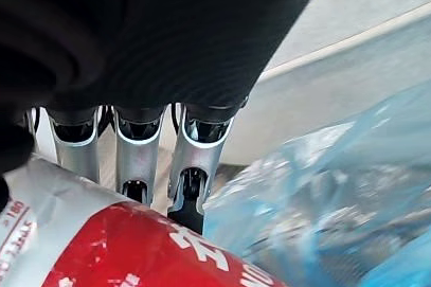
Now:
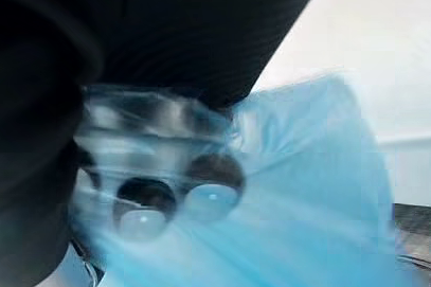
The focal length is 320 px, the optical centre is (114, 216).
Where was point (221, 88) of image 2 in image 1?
on the gripper
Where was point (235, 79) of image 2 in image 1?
on the gripper
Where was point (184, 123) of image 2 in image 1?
moved
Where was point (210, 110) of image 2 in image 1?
on the gripper
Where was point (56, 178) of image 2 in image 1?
on the gripper
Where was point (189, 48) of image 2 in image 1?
on the gripper
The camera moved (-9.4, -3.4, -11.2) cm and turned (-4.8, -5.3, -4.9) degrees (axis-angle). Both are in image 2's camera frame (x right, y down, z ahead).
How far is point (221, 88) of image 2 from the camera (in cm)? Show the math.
Same point in image 1: it moves with the camera, so can't triangulate
Depth ≈ 7.7 cm
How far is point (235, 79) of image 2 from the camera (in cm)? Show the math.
Same point in image 1: it moves with the camera, so can't triangulate
Depth ≈ 7.4 cm
